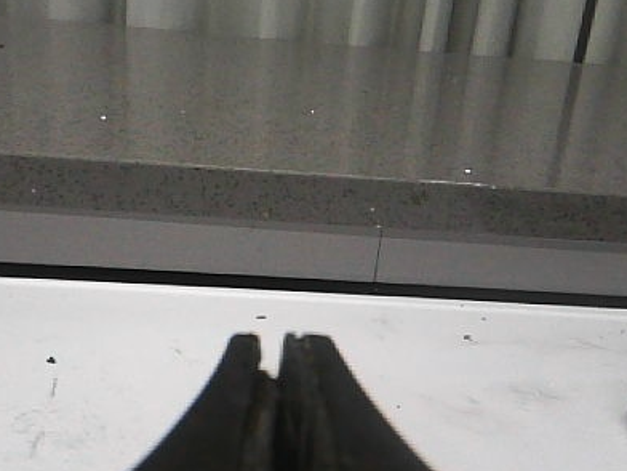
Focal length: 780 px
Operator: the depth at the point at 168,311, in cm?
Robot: 55.4 cm.
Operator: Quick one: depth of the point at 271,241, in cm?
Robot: 59.4 cm.
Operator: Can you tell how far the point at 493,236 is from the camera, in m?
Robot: 0.605 m.
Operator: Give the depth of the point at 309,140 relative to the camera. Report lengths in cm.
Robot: 65.4 cm.
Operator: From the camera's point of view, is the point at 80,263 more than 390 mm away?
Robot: Yes.
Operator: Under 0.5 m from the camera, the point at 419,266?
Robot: No.
